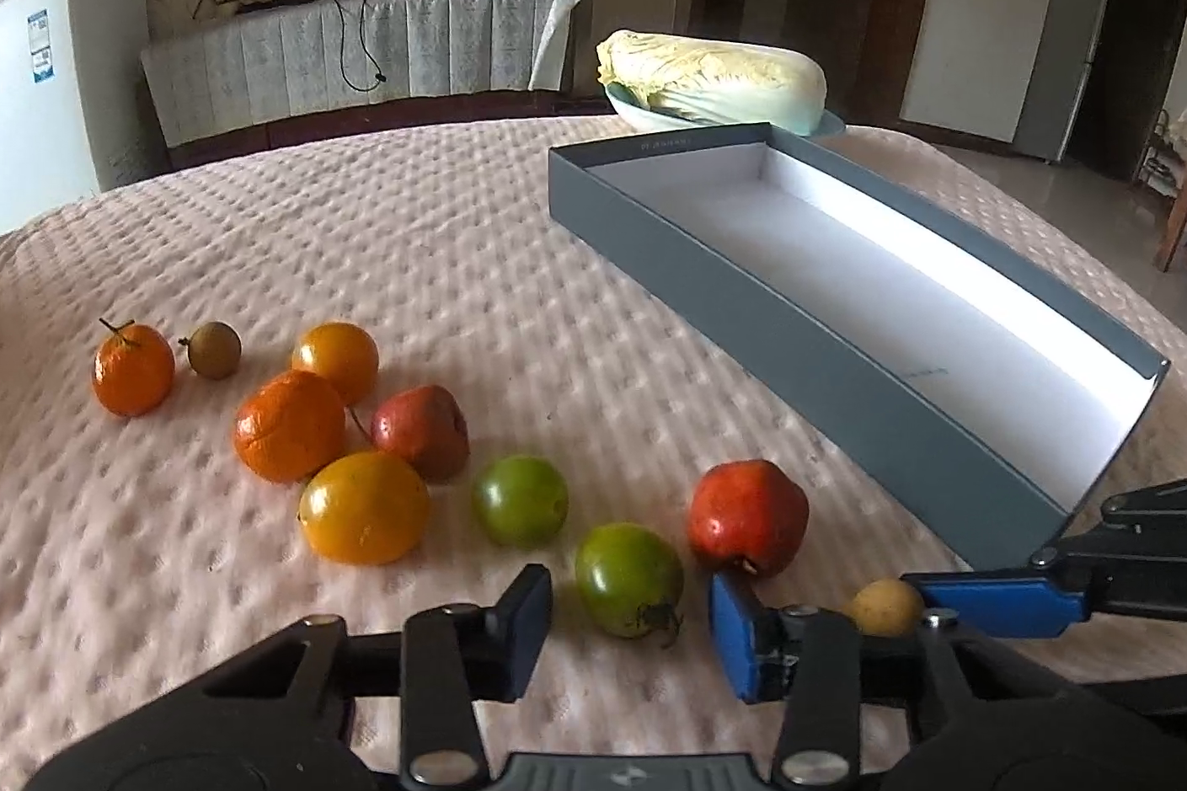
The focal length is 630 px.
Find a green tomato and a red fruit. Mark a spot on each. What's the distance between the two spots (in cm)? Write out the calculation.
Green tomato: at (629, 578), depth ≈ 15.3 cm
Red fruit: at (749, 517), depth ≈ 16.2 cm
Difference in the image plane ≈ 3.4 cm
Depth difference = 16.2 - 15.3 = 0.9 cm
Total distance = √(difference in the image plane² + depth difference²) = √(3.4² + 0.9²) = 3.5 cm
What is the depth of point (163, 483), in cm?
18.1
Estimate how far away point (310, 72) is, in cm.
131.1
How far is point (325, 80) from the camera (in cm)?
134.0
